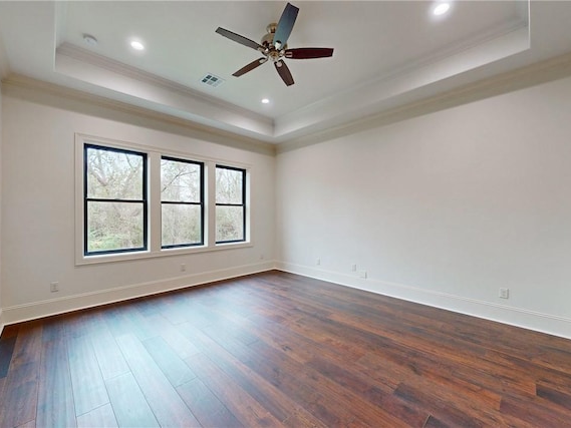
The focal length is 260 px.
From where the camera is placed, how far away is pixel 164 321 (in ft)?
9.66

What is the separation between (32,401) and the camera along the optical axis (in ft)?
5.39

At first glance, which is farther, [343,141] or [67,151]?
[343,141]

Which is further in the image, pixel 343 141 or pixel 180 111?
pixel 343 141

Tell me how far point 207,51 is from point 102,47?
1.18 meters

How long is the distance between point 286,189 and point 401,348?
12.6 feet

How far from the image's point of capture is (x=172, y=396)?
5.71 feet

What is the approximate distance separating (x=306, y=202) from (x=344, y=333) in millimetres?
2940

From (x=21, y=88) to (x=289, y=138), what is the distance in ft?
13.4

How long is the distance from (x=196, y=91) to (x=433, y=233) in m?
4.10

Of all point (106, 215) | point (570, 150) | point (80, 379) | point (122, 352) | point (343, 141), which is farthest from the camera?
point (343, 141)

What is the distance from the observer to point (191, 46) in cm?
289

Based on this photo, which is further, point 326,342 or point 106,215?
point 106,215

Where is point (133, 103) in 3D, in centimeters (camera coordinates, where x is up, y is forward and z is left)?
(161, 363, 221)

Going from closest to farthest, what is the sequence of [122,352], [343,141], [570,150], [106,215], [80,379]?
[80,379] → [122,352] → [570,150] → [106,215] → [343,141]

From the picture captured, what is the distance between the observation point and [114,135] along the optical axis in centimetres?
360

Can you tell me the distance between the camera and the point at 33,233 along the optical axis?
2.96 meters

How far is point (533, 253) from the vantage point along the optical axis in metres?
2.97

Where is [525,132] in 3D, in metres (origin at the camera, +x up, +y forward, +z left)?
(0.92, 3.02, -2.70)

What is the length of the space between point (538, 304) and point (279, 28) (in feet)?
12.9

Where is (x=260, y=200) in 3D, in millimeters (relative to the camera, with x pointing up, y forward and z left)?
(288, 5609, 568)

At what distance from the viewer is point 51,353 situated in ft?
7.26

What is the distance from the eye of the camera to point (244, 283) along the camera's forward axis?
464cm
